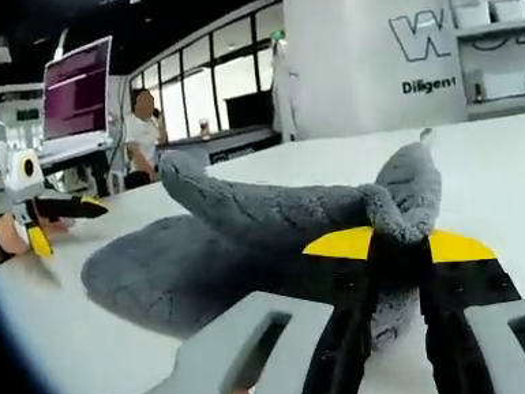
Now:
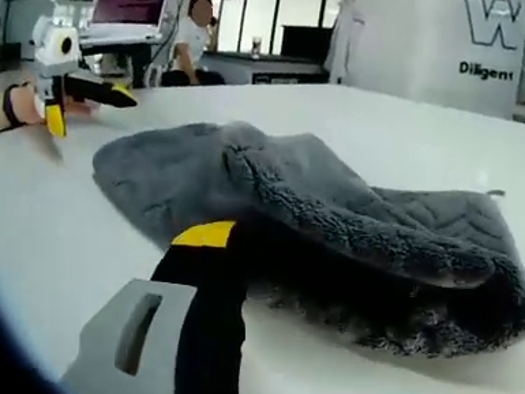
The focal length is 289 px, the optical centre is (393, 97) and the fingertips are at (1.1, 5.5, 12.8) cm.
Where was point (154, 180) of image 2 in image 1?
[146, 278]
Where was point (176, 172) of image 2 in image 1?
[162, 265]
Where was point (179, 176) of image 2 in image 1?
[167, 267]
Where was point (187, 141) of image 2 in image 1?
[162, 236]
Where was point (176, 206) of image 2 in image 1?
[177, 294]
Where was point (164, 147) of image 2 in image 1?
[143, 247]
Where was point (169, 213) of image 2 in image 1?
[173, 302]
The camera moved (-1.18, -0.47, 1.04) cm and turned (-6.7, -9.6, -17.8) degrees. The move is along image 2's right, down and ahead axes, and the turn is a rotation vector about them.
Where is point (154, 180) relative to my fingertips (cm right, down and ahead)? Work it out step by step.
In image 1: (146, 278)
Lens distortion: too large to triangulate
Depth by eye ≈ 16.1 cm
Right of the camera ≈ -18.7 cm
Down from the camera ≈ 6.5 cm
Offset = (right, down, depth) - fingertips = (-18.7, 6.5, 16.1) - (1.1, 5.5, 12.8) = (-19.8, 1.0, 3.3) cm
Between the fingers? no
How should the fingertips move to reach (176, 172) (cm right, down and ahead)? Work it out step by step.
In image 1: (162, 265)
Lens distortion: too large to triangulate
Depth by eye ≈ 18.4 cm
Right of the camera ≈ -18.0 cm
Down from the camera ≈ 6.2 cm
Offset = (right, down, depth) - fingertips = (-18.0, 6.2, 18.4) - (1.1, 5.5, 12.8) = (-19.1, 0.7, 5.6) cm
Between the fingers? no
